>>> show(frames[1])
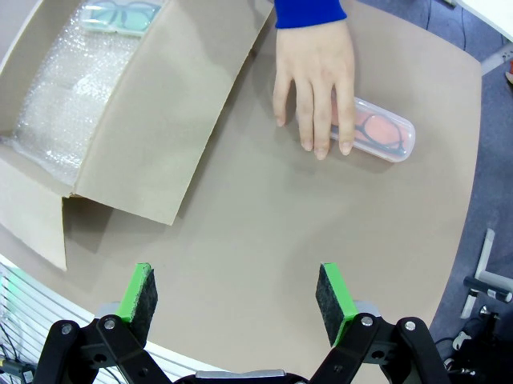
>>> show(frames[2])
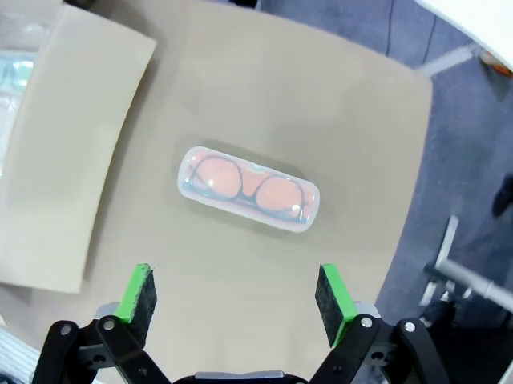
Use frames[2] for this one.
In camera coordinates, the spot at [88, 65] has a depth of two hundred fifty-five millimetres.
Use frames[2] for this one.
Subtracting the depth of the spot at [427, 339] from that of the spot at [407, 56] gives one thousand one hundred millimetres.
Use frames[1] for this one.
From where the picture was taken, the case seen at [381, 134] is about three hundred forty-eight millimetres away.
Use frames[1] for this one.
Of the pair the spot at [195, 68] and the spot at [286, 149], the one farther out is the spot at [286, 149].
